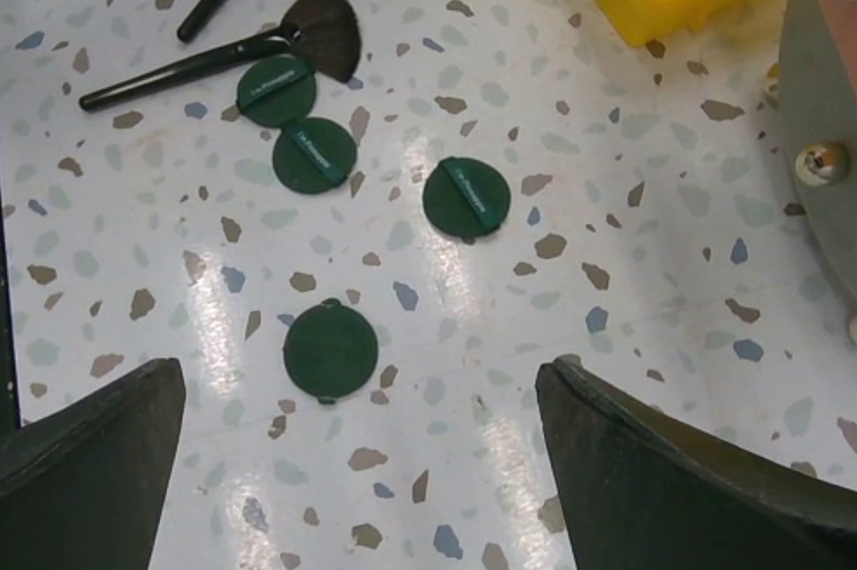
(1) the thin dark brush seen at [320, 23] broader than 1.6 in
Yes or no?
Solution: Yes
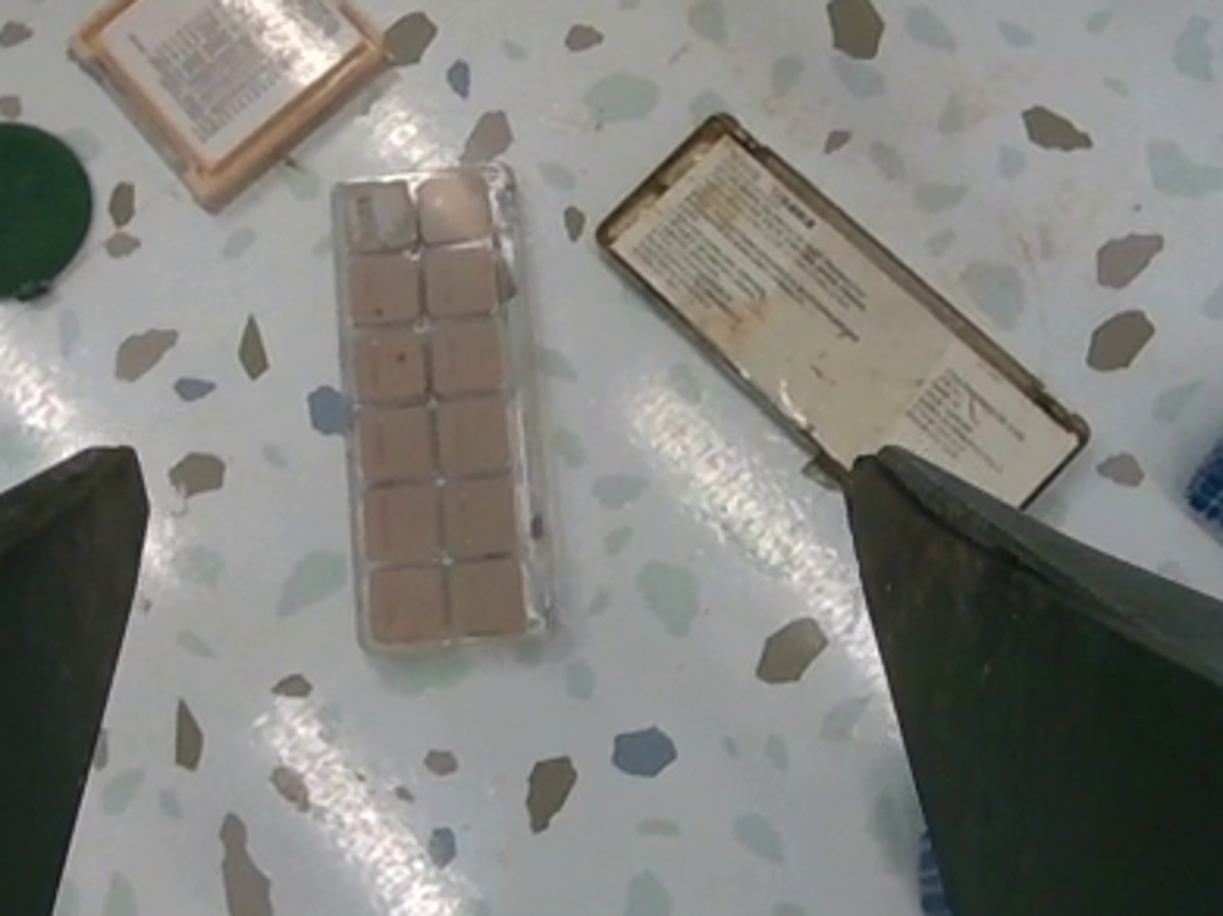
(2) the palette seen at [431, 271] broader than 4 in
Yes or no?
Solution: No
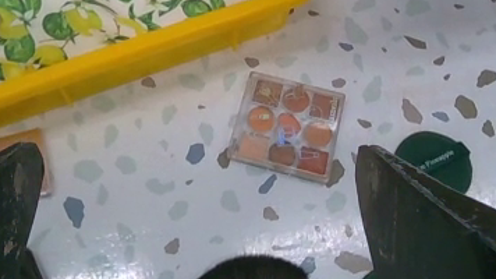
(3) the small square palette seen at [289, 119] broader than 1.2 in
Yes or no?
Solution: Yes
